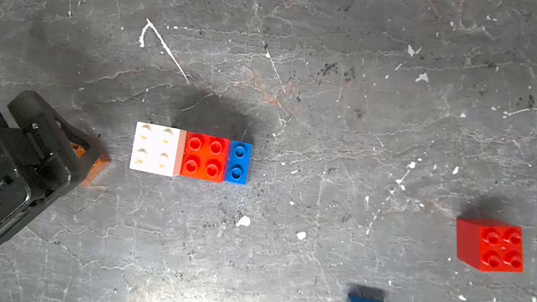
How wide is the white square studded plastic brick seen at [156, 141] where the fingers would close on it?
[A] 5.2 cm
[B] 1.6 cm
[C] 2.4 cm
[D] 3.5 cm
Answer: D
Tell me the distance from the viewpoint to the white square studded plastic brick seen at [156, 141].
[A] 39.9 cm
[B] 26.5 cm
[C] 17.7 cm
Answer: B
